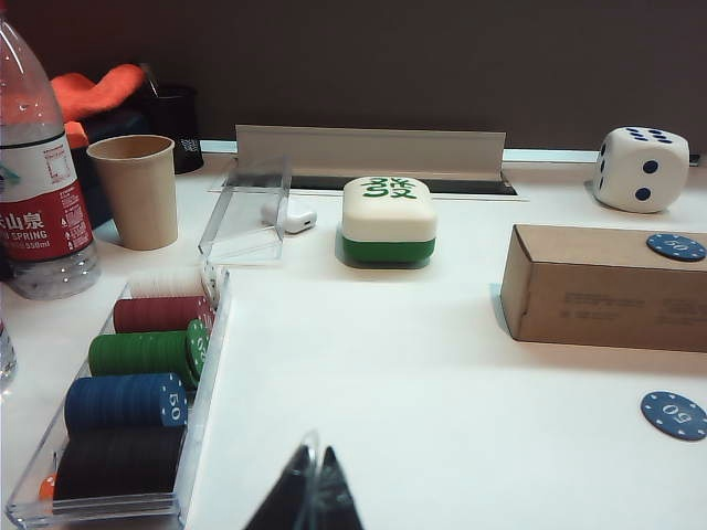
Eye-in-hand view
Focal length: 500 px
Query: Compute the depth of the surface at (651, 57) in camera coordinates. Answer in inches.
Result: From the viewpoint of this photo, the surface at (651, 57) is 26.4 inches away.
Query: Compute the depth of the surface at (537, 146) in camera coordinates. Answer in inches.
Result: From the viewpoint of this photo, the surface at (537, 146) is 29.2 inches away.
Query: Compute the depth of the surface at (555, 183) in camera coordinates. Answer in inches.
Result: From the viewpoint of this photo, the surface at (555, 183) is 26.4 inches away.
